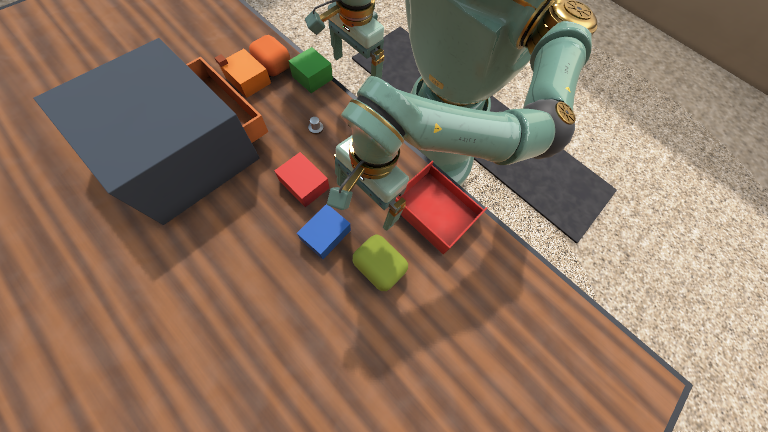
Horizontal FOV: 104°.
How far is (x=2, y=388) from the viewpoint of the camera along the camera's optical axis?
0.498m

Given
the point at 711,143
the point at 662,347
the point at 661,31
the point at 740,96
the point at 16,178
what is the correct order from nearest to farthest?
the point at 16,178 → the point at 662,347 → the point at 711,143 → the point at 740,96 → the point at 661,31

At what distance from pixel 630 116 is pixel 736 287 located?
1.103 metres

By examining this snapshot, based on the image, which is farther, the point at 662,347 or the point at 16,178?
the point at 662,347

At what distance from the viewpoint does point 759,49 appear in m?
2.009

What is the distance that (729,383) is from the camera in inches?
53.91

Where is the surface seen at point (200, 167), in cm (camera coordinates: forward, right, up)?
(58.4, -35.6, 9.4)

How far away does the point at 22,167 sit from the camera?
25.26 inches

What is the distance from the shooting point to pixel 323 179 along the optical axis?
640mm

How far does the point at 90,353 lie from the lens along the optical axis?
20.73 inches

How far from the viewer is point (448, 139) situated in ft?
1.218

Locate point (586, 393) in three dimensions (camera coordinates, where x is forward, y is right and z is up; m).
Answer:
(0.569, 0.383, -0.336)

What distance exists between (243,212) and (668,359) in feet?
6.222

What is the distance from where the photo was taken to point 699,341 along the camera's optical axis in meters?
1.429

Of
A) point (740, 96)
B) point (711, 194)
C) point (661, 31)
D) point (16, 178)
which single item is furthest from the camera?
point (661, 31)

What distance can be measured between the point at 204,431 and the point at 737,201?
8.882 feet

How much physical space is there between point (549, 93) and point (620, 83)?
7.117 feet

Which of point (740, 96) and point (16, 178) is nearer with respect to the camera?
point (16, 178)

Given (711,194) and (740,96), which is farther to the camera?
(740,96)

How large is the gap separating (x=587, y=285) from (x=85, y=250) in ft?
6.059

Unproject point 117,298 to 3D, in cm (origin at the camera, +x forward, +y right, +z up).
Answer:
(56.3, -49.8, -15.4)

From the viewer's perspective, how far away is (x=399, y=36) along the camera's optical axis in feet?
6.593

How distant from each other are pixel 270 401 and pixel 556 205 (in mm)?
1623
